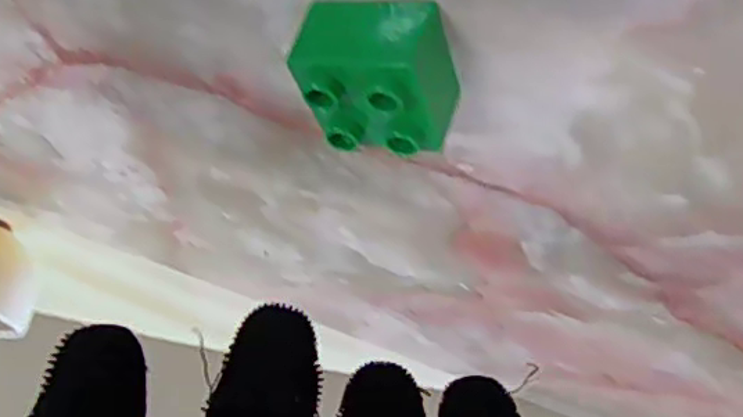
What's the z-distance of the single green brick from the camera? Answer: ~17.0 centimetres
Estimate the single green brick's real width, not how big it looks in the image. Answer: ~4.0 centimetres
